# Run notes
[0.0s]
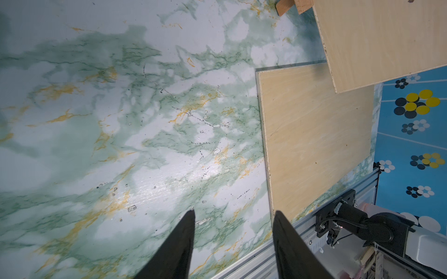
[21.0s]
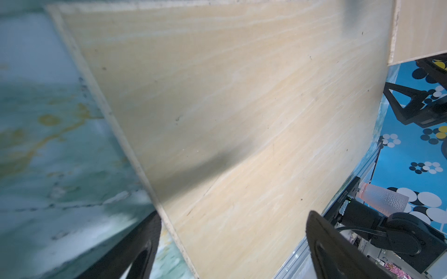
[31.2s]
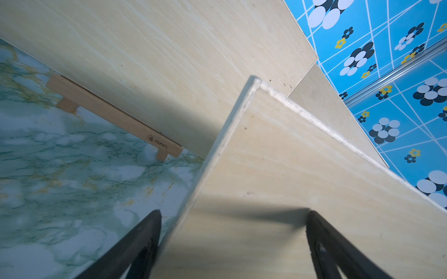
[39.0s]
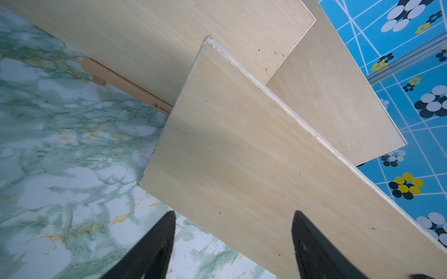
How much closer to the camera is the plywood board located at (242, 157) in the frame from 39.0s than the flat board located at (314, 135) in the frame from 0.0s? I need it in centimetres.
16.5 cm

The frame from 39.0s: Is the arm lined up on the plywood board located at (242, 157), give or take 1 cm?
nope

